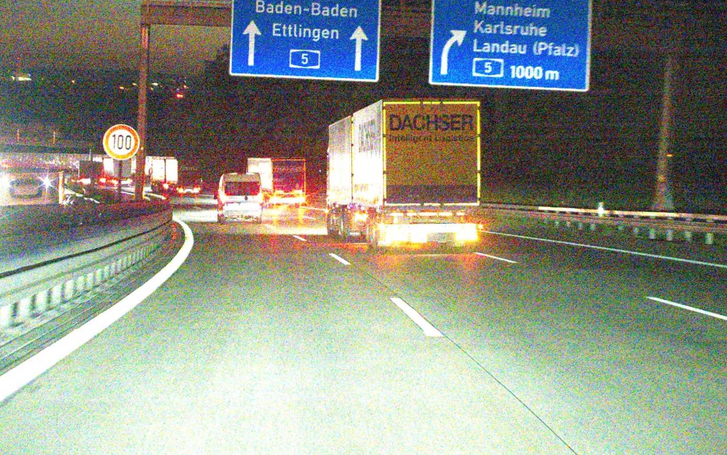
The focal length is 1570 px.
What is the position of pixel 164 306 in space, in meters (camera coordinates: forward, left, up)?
(21.70, 2.76, -1.09)

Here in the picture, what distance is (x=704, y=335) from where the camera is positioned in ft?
56.2

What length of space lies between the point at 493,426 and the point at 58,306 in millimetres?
10979

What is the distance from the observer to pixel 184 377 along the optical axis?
521 inches

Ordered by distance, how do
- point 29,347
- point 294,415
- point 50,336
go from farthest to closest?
1. point 50,336
2. point 29,347
3. point 294,415

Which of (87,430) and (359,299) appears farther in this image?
(359,299)

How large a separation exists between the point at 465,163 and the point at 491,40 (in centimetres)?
1719

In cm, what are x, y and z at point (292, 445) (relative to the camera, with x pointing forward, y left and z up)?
(973, 44, -134)

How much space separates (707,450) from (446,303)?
41.6 feet

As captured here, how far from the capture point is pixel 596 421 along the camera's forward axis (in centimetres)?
1071

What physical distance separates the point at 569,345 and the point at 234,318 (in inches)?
201

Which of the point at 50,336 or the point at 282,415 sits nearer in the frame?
the point at 282,415

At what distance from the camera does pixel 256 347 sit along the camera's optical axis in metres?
15.9

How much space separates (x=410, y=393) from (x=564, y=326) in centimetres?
627

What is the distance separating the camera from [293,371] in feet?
44.7

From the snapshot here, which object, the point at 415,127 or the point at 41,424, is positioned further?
the point at 415,127

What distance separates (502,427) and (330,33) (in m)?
45.3

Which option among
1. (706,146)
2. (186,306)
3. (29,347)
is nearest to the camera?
(29,347)

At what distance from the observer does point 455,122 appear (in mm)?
39112

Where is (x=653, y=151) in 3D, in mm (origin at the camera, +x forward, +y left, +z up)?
(66485, -12238, 3161)

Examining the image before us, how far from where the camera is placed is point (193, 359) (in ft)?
48.4

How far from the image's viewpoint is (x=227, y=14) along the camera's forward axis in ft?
180

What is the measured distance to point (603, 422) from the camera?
416 inches
